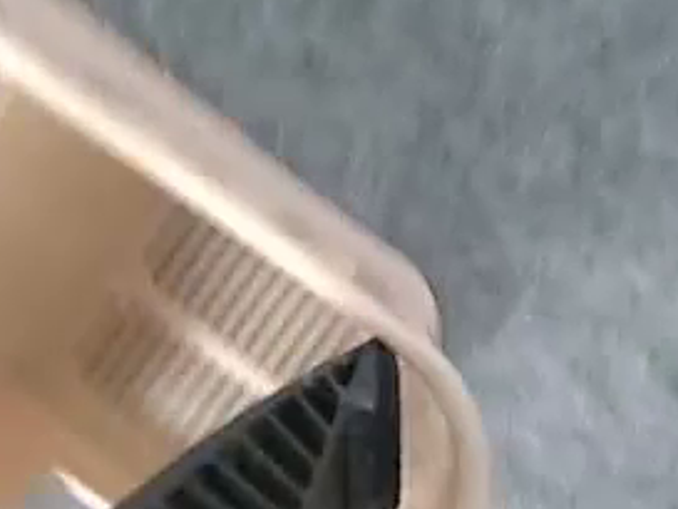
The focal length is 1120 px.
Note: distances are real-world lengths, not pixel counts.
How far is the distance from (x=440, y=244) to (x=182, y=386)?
0.072 metres

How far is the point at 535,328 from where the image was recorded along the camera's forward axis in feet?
0.904

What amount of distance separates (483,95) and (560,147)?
2.3cm

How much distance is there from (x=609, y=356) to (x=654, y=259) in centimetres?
2.7

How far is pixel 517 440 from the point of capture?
27.8 centimetres

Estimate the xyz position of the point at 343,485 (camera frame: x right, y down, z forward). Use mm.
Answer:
(1, 24, 118)

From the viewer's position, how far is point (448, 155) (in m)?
0.275

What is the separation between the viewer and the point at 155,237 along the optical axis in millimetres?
280

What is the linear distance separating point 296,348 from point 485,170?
2.52 inches

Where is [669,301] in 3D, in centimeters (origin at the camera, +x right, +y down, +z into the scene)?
(8.2, 1.2, 27.2)

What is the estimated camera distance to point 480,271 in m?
0.276

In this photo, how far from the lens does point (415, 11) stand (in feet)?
0.894

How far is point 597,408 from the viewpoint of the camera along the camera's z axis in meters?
0.275

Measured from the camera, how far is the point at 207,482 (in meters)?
0.108

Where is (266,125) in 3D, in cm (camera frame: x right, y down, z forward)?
(-1.7, -3.2, 27.7)

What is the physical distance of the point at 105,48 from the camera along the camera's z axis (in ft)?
0.907

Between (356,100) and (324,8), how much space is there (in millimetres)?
24

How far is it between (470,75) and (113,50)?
0.283 feet
